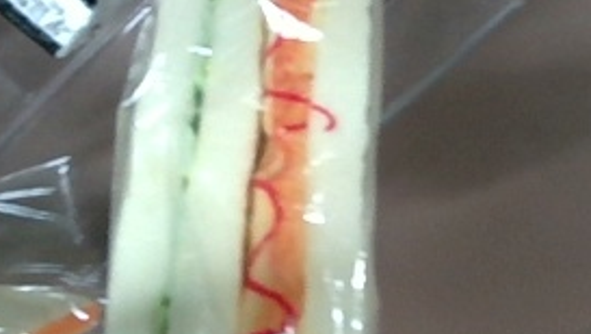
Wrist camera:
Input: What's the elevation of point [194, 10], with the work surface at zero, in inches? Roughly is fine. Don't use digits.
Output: Eight inches.
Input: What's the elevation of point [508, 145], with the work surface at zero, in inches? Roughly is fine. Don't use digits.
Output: Zero inches.
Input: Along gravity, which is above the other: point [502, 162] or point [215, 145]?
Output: Point [215, 145].
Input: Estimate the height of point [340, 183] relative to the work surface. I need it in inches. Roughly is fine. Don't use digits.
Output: Nine inches.
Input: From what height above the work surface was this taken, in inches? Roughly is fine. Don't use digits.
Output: Fifteen inches.
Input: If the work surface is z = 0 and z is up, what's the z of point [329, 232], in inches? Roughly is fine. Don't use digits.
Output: Nine inches.
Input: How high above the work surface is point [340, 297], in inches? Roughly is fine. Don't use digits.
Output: Nine inches.
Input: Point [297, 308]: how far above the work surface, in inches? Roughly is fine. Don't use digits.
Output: Ten inches.
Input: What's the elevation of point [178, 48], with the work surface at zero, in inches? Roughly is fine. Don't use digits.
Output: Eight inches.
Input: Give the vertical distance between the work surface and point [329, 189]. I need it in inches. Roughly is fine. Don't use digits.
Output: Nine inches.
